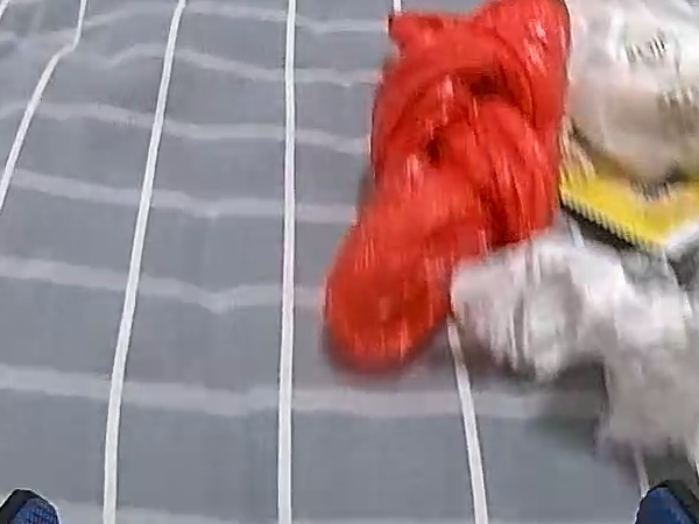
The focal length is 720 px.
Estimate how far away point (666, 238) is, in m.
0.220
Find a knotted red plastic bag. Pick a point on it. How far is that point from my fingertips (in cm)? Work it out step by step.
Where the fingertips would meet: pixel (342, 490), depth: about 13.1 cm
Knotted red plastic bag: pixel (470, 93), depth: about 20.2 cm
Ahead = object depth - fingertip depth = 20.2 - 13.1 = 7.1 cm
Right of the fingertips: about 3.7 cm
Down from the fingertips: about -9.7 cm
Distance = sqrt(ahead^2 + right^2 + down^2) = sqrt(7.1^2 + 3.7^2 + (-9.7)^2) = 12.6 cm
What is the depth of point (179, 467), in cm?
17.7
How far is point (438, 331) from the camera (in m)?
0.206
